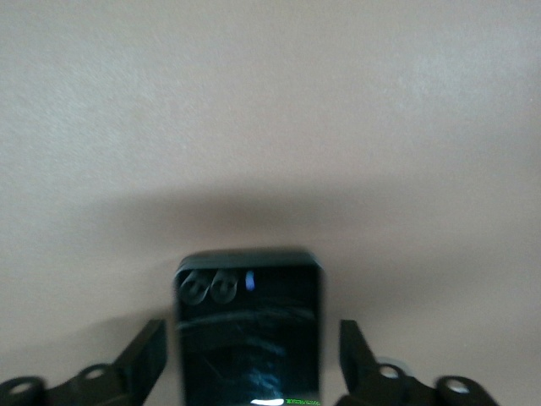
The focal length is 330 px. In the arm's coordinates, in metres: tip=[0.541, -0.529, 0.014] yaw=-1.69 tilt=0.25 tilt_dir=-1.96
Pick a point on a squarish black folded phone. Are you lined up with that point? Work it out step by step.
Squarish black folded phone: pixel (248, 338)
Where the gripper would land: (252, 330)
Offset right in the image ≈ -0.003 m
Offset up in the image ≈ 0.000 m
Image right, in the arm's axes = (cos(yaw), sin(yaw)) = (cos(-1.69), sin(-1.69)) = (-0.119, -0.993)
Image up, in the arm's axes = (-sin(yaw), cos(yaw)) = (0.993, -0.119)
Move = offset right × image right + offset up × image up = -0.003 × (-0.119, -0.993) + 0.000 × (0.993, -0.119) = (0.000, 0.003) m
Target = tip + move = (0.541, -0.529) + (0.000, 0.003) = (0.541, -0.526) m
Distance to move = √(0.000² + 0.003²) = 0.003 m
Lined up (within 0.02 m)? 0.003 < 0.02, so yes
